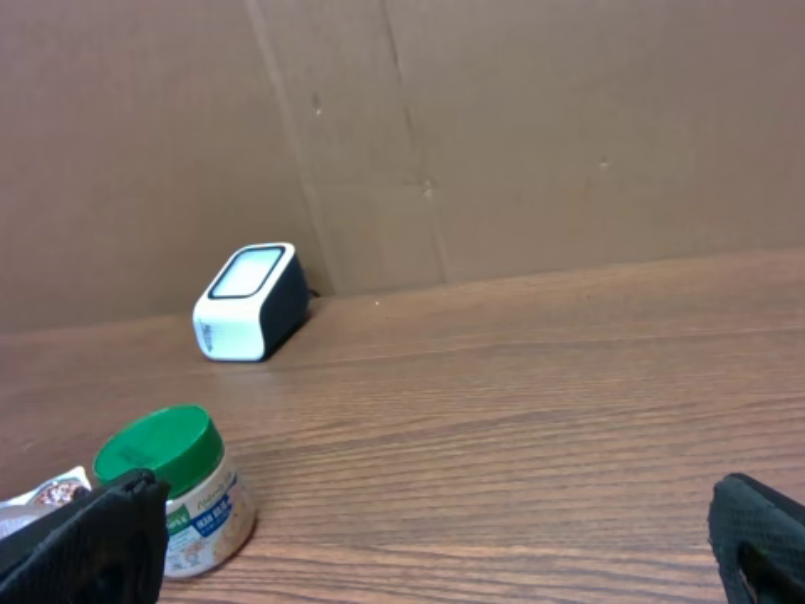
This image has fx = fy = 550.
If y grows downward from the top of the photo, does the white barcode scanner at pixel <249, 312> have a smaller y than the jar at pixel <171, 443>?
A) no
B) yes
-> B
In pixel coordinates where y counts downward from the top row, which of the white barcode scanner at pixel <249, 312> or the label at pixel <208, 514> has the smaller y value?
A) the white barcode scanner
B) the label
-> A
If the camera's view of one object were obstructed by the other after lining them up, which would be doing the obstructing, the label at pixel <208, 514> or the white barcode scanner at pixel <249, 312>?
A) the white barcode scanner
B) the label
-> B
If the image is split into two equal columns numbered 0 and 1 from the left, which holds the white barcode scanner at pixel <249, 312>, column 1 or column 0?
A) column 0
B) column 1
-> A
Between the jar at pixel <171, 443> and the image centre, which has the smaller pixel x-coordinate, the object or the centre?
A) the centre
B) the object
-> B
